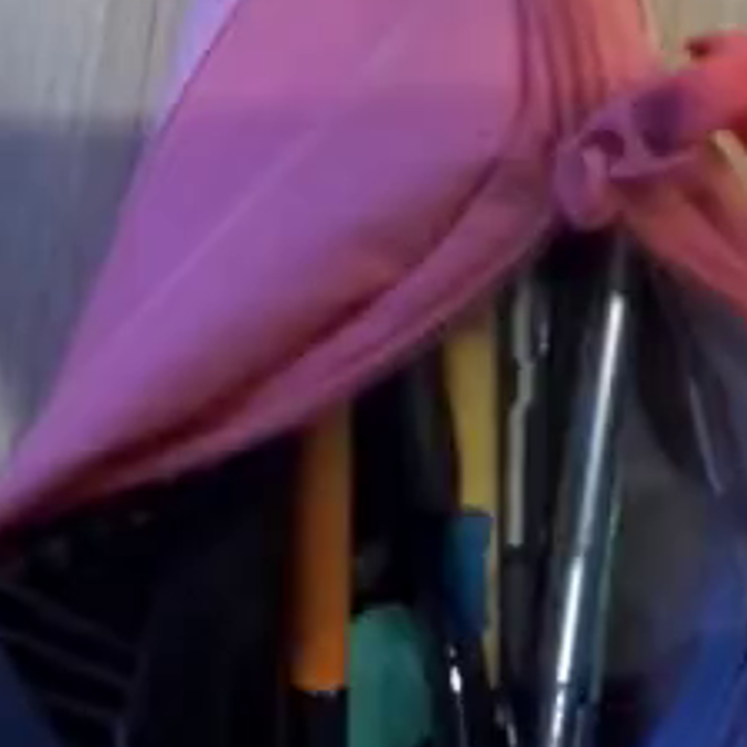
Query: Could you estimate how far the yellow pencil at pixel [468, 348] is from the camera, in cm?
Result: 18.9 centimetres
